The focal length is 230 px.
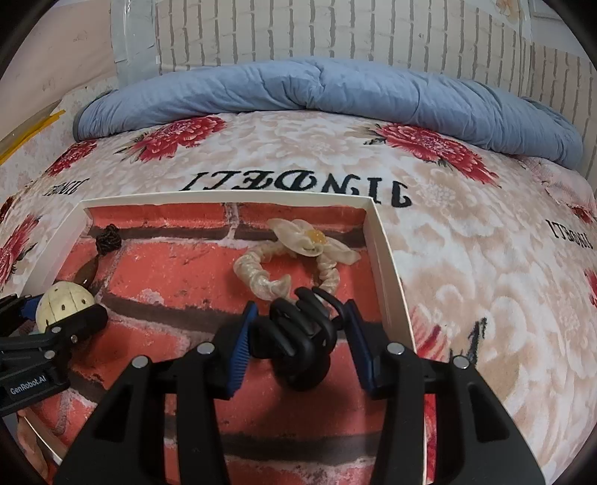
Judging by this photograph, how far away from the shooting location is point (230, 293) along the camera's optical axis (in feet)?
0.505

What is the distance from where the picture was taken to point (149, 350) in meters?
0.117

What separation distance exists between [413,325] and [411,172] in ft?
0.740

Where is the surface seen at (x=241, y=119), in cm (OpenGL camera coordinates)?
(-13.2, 28.9, -46.4)

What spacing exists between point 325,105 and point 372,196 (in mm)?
366

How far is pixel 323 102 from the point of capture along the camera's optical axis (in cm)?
47.4

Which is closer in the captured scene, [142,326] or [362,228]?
[142,326]

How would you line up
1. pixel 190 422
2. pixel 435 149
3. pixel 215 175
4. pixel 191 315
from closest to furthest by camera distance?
pixel 190 422 < pixel 191 315 < pixel 215 175 < pixel 435 149

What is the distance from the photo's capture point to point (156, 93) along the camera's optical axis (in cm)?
48.3

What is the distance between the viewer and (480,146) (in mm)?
444

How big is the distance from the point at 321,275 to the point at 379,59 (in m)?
0.974

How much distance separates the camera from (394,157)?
0.314 m

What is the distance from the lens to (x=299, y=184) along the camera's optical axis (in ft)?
0.821

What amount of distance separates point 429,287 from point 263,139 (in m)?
0.333

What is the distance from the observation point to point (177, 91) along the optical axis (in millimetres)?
480

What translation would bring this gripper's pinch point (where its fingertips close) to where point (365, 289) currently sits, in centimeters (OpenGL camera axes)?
(4.7, 0.4, -3.0)

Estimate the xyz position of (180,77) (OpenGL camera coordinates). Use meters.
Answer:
(-0.376, 0.528, -0.508)

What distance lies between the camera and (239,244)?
0.187 m

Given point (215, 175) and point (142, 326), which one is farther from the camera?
point (215, 175)

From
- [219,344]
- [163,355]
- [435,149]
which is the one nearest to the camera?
[219,344]

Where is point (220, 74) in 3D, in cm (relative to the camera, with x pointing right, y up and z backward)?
(-21.5, 46.5, -47.2)

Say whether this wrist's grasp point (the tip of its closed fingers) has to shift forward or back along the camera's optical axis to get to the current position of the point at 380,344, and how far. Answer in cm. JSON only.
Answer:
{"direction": "back", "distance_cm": 5.4}

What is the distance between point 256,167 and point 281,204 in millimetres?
125

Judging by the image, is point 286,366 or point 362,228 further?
point 362,228

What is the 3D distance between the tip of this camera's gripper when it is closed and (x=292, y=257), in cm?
5.5

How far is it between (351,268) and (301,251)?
4.6 cm

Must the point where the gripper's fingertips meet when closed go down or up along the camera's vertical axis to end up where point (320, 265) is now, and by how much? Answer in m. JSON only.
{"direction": "up", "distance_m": 0.023}
